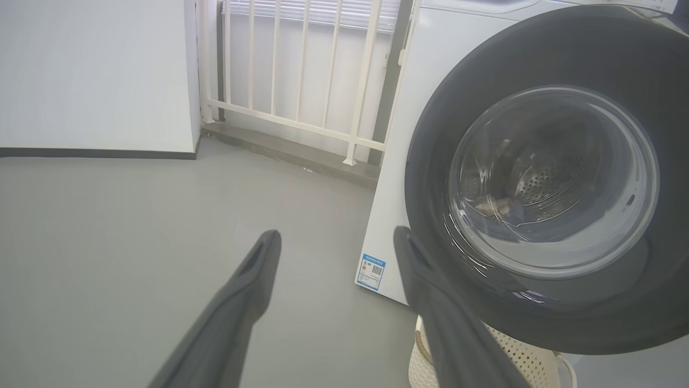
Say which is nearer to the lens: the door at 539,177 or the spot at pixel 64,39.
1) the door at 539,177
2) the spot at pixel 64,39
1
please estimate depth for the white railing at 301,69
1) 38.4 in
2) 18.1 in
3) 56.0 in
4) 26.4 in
3
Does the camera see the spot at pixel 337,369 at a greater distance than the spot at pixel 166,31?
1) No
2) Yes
1
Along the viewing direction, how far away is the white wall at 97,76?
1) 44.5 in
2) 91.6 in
1
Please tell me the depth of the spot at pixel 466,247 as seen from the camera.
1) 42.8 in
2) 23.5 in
2
